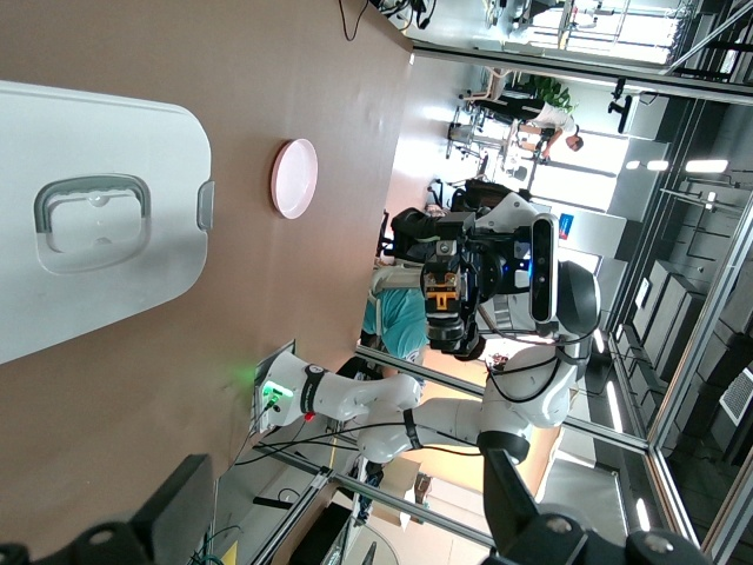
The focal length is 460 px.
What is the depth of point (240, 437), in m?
1.032
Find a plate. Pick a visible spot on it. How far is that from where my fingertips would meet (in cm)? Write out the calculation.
Where the fingertips would meet: at (351, 459), depth ≈ 16.4 cm
Plate: at (297, 165), depth ≈ 92.2 cm
Forward = object depth − fingertip depth = 92.2 − 16.4 = 75.8 cm
Right of the fingertips ≈ -15.9 cm
Down from the fingertips ≈ -30.9 cm
Distance = √(forward² + right² + down²) = √(75.8² + (-15.9)² + (-30.9)²) = 83.4 cm
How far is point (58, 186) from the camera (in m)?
0.378
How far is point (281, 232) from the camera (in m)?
0.953
